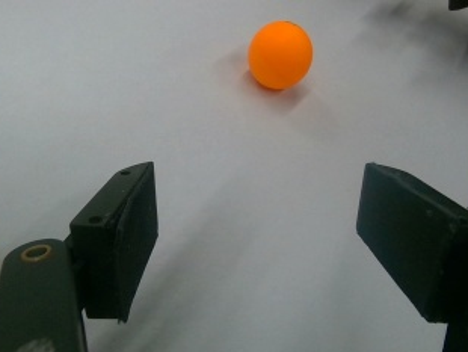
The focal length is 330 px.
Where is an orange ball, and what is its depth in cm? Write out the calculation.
Pixel: (281, 49)
Opposite edges: (280, 21), (280, 89)
Size in the image = 89 - 21 = 68 px
Real size ≈ 3.9 cm
Distance = focal length × real size / size in the image = 330 × 3.9 / 68 = 18.9 cm
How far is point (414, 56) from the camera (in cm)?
28.8
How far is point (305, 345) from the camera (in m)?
0.134
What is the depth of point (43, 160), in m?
0.153
